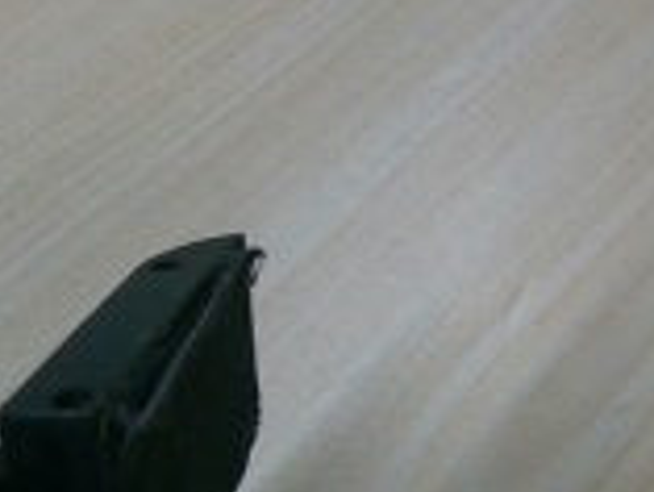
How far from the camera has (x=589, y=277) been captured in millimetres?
136

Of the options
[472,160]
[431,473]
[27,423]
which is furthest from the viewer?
[472,160]

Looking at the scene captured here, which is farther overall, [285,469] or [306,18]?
[306,18]

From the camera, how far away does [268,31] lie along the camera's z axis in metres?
0.162

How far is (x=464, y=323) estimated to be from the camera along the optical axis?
13.2cm

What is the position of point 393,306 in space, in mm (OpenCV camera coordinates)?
(10, 9, 134)

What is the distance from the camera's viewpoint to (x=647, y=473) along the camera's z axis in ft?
0.394

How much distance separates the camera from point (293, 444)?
0.407 ft

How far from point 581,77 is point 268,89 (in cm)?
5.5

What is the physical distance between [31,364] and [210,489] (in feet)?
0.196

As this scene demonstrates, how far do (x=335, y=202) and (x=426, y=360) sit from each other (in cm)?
3.0

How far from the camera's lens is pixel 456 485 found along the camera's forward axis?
0.394 ft

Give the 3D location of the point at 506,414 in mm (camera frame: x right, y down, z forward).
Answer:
(25, 24, 125)

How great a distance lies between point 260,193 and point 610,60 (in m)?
0.067

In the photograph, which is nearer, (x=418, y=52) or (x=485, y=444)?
(x=485, y=444)

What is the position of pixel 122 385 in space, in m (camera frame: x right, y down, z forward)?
(-0.014, 0.010, 0.068)

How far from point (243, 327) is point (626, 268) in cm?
7.2

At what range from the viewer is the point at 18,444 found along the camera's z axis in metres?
0.065

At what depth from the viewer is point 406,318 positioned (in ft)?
0.436

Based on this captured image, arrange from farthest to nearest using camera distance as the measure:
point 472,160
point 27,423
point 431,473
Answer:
point 472,160
point 431,473
point 27,423

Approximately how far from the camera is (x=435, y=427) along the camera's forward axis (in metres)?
0.124

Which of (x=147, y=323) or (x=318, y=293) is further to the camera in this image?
(x=318, y=293)
